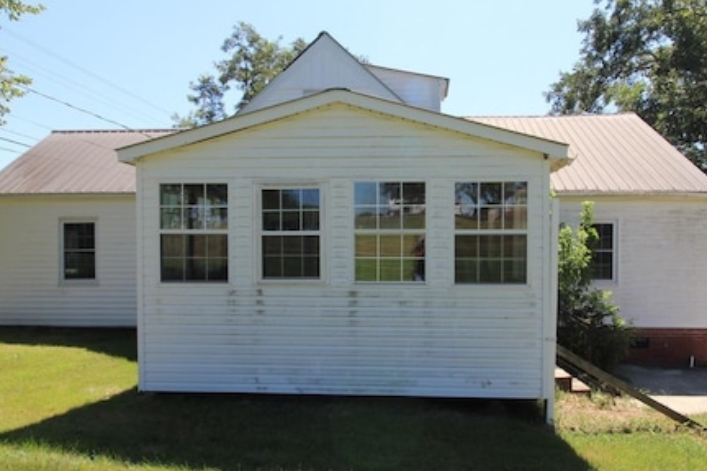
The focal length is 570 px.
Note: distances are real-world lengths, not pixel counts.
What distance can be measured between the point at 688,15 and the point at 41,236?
67.8 feet

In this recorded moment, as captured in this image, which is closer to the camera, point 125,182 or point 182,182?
point 182,182

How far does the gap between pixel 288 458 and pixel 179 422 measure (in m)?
1.94

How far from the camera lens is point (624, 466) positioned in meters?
5.24

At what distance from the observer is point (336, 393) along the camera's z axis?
741 cm

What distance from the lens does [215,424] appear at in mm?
6776

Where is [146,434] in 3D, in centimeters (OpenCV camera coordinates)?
(-227, 220, 638)

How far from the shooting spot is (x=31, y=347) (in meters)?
12.2

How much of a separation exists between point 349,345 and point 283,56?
90.8 ft

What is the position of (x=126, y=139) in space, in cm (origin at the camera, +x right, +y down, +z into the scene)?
(-698, -293, 1861)

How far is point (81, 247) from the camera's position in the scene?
49.8ft

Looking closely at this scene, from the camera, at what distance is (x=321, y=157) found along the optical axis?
759cm

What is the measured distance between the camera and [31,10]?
18.2 metres

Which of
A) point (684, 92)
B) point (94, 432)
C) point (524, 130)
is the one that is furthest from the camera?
point (684, 92)

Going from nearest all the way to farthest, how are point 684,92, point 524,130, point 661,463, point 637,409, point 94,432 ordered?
point 661,463 → point 94,432 → point 637,409 → point 524,130 → point 684,92

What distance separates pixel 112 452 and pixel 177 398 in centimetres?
220

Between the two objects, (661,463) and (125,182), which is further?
(125,182)

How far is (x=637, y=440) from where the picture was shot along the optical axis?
6.25 meters

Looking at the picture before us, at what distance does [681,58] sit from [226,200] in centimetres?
1753

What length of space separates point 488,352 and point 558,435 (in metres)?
1.31

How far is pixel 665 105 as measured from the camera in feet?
63.2

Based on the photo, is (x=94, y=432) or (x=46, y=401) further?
(x=46, y=401)

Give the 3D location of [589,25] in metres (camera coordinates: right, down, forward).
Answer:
(9.81, -8.67, 23.54)
